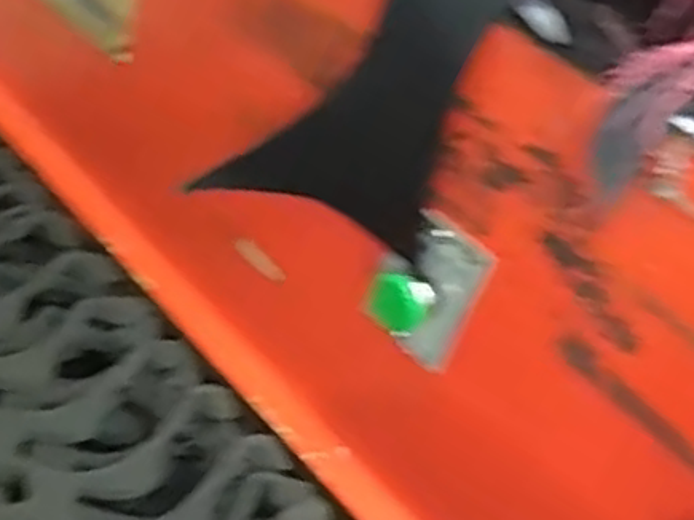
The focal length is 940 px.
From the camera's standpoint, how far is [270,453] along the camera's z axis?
642 millimetres

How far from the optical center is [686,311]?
0.44 m

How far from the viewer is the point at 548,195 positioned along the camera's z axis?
1.535 feet

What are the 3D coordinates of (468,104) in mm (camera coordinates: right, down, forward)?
(56, -75, 479)

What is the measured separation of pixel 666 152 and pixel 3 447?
422 mm

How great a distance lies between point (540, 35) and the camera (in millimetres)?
459

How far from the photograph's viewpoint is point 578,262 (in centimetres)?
47.2

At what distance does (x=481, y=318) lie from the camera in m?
0.68

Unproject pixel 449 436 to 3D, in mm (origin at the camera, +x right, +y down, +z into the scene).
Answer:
(68, 125, 677)

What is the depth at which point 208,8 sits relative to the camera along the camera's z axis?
0.61m

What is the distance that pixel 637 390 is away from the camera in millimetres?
460

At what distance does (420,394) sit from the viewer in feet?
2.26

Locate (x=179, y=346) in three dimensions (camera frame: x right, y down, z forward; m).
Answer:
(-0.131, 0.067, 0.711)
